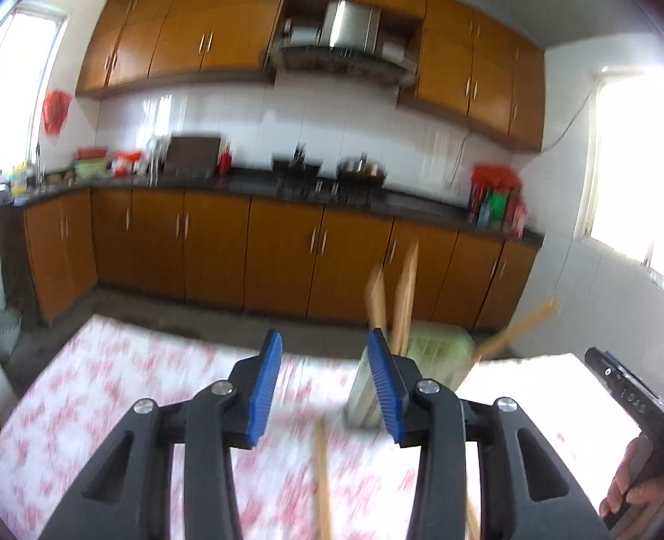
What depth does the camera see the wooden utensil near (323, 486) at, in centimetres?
23.3 centimetres
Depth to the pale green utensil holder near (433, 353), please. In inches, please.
12.6 inches
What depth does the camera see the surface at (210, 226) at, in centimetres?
134.0 centimetres
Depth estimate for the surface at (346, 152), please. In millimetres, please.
1788 millimetres
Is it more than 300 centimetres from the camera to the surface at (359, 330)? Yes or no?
no
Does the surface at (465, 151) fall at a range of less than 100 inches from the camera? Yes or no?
yes
